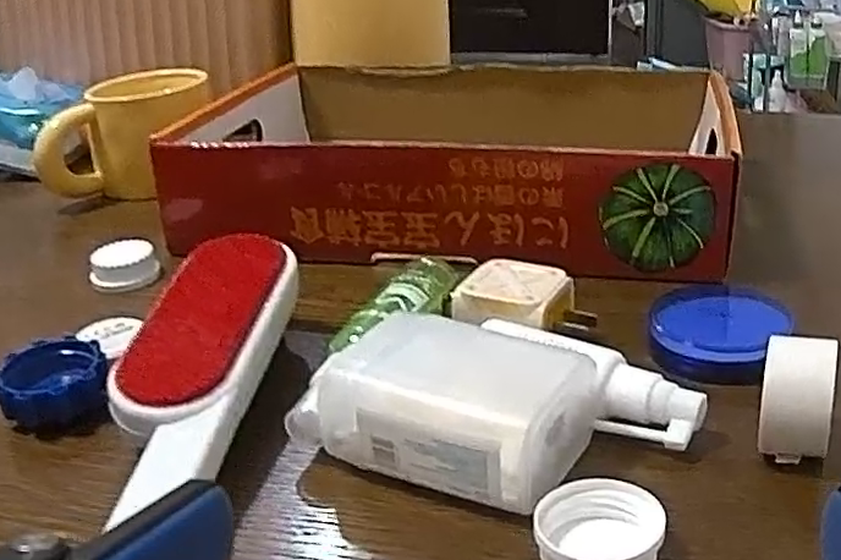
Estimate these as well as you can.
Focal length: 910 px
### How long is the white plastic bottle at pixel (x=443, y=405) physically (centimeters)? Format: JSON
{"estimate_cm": 9.7}

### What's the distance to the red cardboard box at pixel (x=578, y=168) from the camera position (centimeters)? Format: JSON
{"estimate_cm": 45.6}

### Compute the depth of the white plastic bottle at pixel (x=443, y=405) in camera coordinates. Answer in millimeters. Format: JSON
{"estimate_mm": 300}

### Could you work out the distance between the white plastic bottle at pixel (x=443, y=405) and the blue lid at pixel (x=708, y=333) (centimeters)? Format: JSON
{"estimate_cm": 14.3}

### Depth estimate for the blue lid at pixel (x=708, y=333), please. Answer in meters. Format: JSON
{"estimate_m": 0.394}

